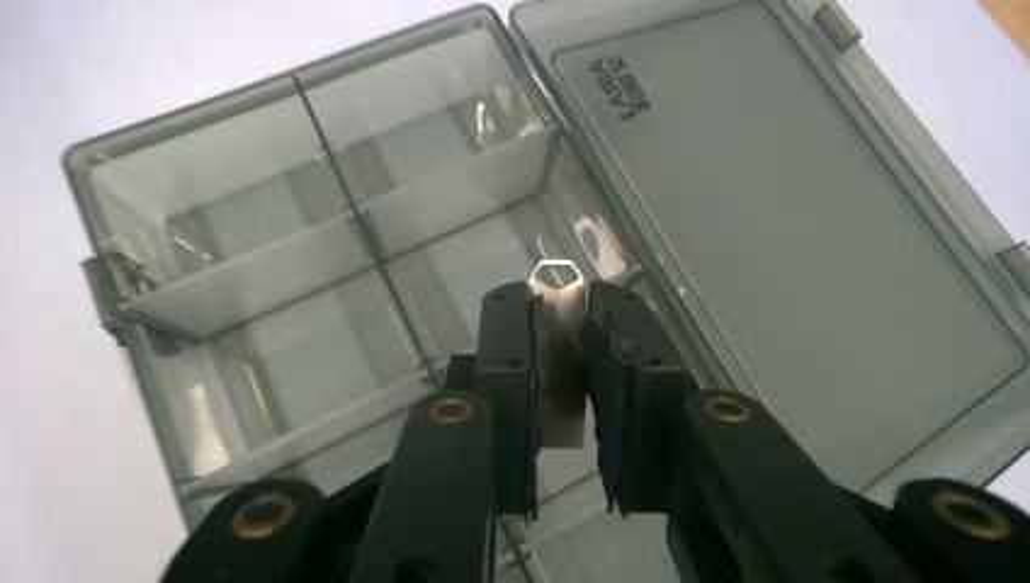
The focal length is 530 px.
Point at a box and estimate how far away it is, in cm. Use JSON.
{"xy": [681, 144], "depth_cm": 20.4}
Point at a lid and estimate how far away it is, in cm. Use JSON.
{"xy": [819, 234], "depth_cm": 19.7}
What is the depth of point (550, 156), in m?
0.168
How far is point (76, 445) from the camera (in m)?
0.159
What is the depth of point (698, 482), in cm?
6.2
